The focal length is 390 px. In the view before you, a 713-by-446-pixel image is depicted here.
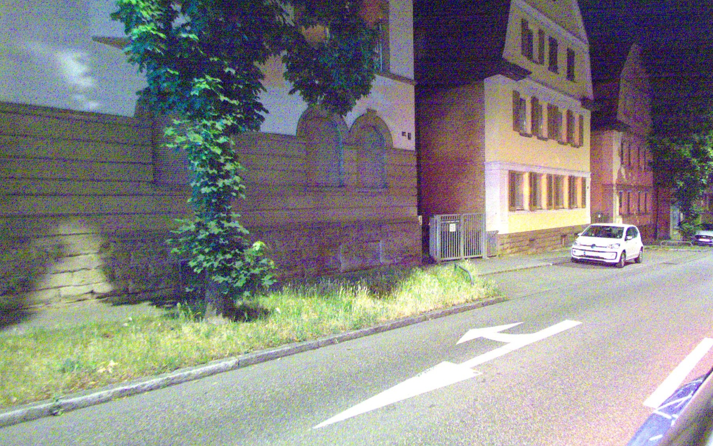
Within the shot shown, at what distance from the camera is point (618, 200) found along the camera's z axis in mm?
23250

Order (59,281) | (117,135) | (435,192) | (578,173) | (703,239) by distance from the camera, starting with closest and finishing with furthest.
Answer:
1. (59,281)
2. (117,135)
3. (435,192)
4. (578,173)
5. (703,239)

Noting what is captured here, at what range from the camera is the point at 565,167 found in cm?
1821

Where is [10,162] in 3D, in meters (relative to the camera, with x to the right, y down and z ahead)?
(-5.07, -0.86, 5.65)

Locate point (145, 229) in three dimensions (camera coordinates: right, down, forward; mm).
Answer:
(-3742, 102, 6825)

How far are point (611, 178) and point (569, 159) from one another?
22.7 ft

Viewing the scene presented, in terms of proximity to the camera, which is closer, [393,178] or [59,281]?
[59,281]

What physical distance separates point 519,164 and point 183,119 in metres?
13.8

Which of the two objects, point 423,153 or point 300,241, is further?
point 423,153

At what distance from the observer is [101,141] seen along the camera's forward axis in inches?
251

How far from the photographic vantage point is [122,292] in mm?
6608

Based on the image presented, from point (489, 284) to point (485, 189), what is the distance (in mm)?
7929

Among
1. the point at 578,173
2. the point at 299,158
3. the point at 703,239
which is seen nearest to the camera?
the point at 299,158

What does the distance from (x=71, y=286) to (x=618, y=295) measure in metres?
10.2

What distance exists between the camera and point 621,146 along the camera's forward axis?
924 inches

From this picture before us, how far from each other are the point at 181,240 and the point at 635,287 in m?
9.71

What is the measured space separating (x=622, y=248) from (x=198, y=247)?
1389cm

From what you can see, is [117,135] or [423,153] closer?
[117,135]

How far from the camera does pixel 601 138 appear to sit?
23.5 m

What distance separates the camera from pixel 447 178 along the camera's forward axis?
1647 cm

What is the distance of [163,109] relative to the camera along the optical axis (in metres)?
4.84

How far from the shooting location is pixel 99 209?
638 cm

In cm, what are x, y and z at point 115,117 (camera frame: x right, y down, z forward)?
(-406, -170, 646)
